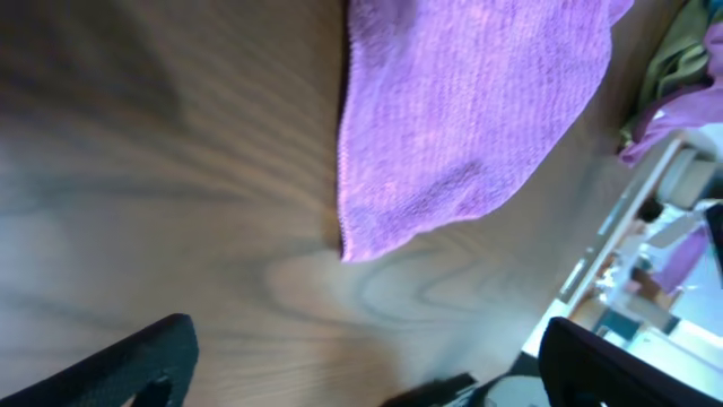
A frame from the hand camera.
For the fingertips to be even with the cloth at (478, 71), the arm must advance 18 centimeters.
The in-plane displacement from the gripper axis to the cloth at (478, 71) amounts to 7 centimeters to the right and 5 centimeters up.
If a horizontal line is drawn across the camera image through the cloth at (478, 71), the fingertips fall below it.
